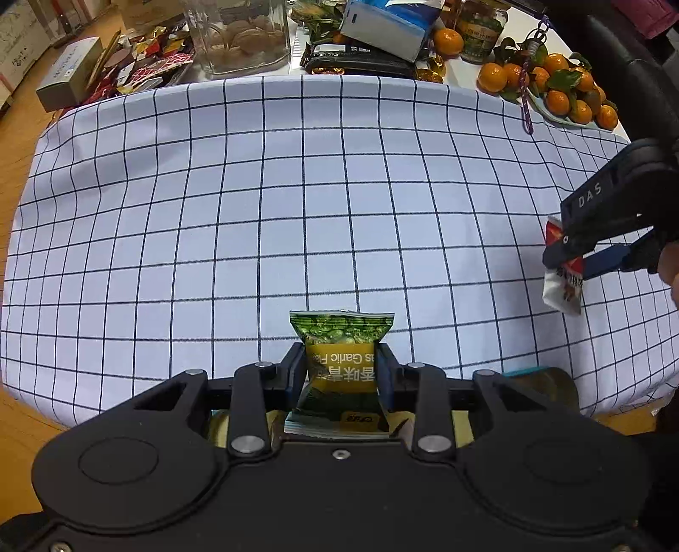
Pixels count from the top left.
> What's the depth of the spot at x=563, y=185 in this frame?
30.1 centimeters
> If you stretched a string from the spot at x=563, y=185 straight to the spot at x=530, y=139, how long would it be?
7.2 centimeters
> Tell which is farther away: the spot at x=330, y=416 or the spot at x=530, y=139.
The spot at x=530, y=139
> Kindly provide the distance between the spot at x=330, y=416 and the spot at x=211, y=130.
29.7 centimeters
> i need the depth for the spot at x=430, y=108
30.8 centimeters
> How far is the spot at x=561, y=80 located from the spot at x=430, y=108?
22.3 centimeters
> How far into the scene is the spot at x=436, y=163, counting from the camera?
29.9 centimeters
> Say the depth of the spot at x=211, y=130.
28.8 centimeters
